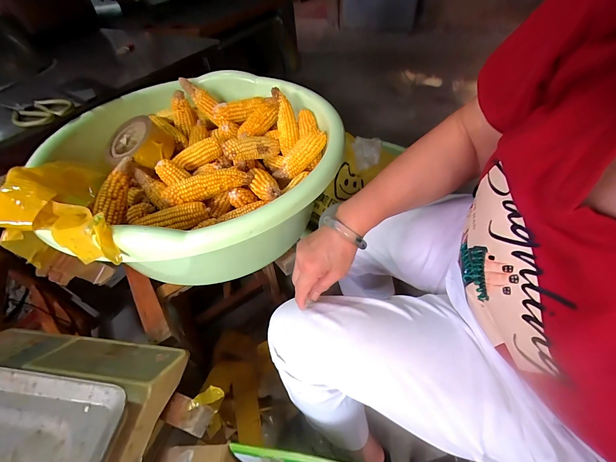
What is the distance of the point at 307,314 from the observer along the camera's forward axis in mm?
410

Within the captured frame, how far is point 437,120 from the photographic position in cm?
199.2

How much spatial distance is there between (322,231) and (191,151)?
0.378 m

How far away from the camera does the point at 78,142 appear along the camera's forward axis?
2.136ft

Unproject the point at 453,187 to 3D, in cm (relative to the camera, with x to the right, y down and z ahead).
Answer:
(18.9, -5.7, 38.1)

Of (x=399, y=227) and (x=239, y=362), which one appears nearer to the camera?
(x=399, y=227)

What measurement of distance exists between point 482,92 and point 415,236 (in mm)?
237

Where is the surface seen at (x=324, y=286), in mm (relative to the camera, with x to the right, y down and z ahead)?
(23, 75, 394)

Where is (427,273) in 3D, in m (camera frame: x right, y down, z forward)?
(0.190, 0.068, 0.463)

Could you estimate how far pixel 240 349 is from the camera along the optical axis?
0.768m

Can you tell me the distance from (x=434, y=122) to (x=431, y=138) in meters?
1.842

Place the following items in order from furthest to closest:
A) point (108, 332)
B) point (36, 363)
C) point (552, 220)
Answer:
1. point (108, 332)
2. point (36, 363)
3. point (552, 220)

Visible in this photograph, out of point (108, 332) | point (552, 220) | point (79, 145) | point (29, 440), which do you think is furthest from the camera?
point (108, 332)

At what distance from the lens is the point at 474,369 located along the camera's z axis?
29.7 centimetres

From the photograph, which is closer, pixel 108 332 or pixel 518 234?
pixel 518 234

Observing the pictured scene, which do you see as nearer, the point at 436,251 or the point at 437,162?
the point at 437,162

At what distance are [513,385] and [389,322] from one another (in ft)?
0.436

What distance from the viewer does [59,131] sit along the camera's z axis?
607 millimetres

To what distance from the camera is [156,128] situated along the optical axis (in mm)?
609

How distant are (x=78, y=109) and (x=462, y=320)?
0.824 metres

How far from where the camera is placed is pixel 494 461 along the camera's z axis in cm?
28.8

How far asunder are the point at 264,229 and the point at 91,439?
0.314m

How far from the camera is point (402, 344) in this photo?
13.38 inches
